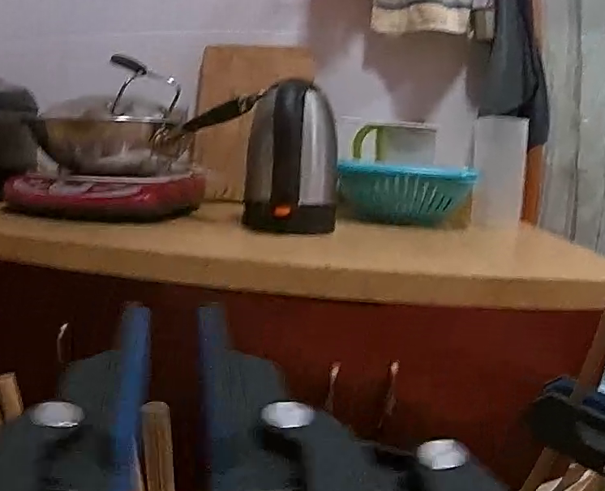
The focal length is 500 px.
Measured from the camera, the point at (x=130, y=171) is 809 millimetres away.
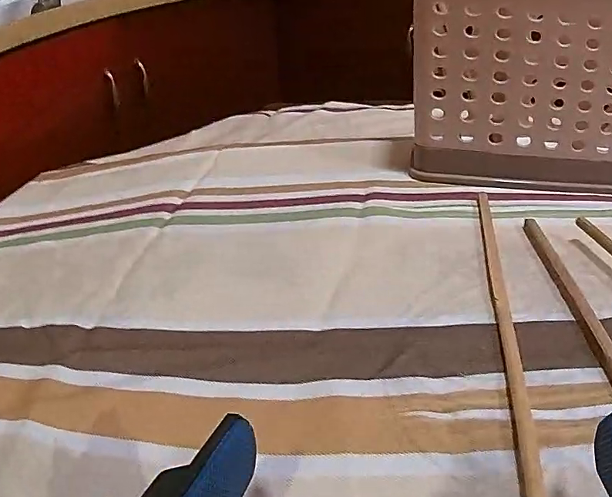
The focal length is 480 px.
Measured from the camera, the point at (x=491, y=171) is 302 millimetres away.
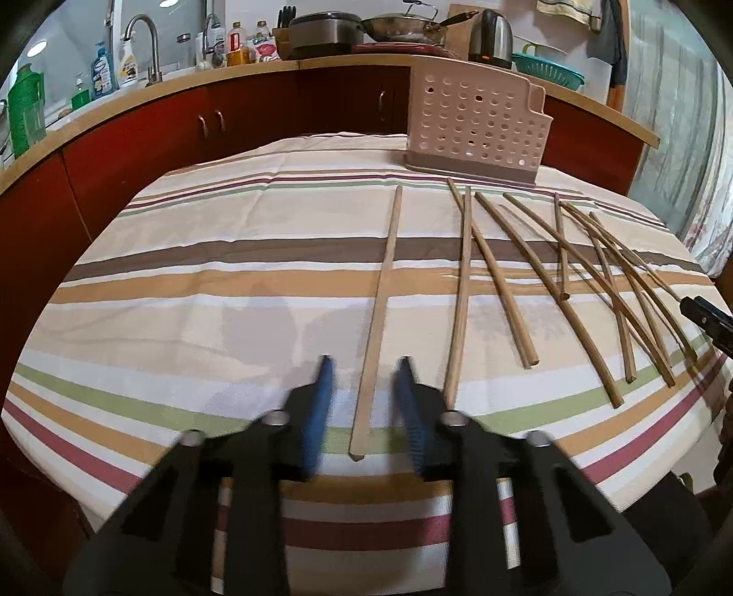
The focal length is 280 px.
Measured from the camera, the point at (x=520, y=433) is 107 millimetres away.
